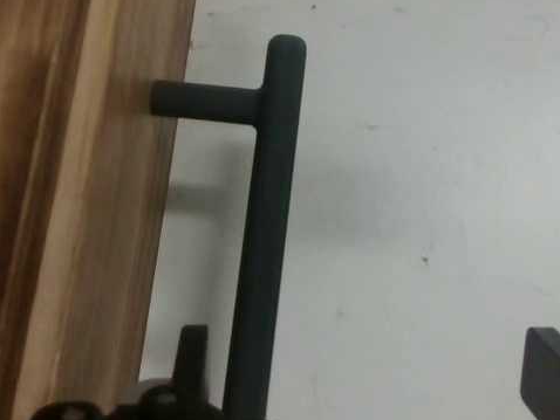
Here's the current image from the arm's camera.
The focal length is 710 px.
Work out how far pixel <362, 301> is from the camera's viewpoint. -> About 12.5 inches.
I want to know how far pixel <362, 301> is from the bar near <260, 242>. -> About 3.4 inches.
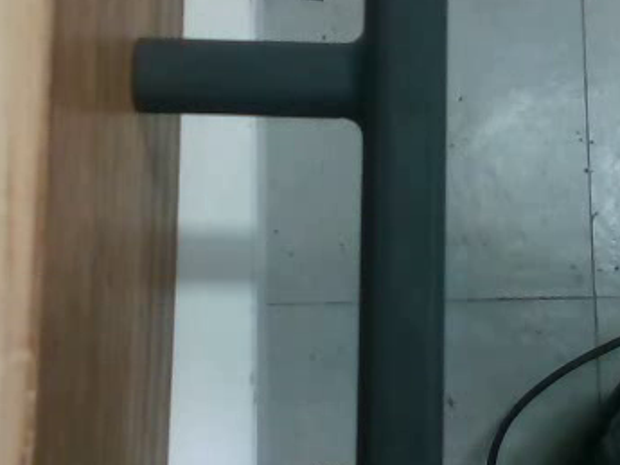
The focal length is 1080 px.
Work out how far pixel <327, 325> is from the camera's viewpoint. -> About 34.1 inches.
I want to know how far pixel <198, 128> is from pixel <588, 338>. -> About 25.0 inches.
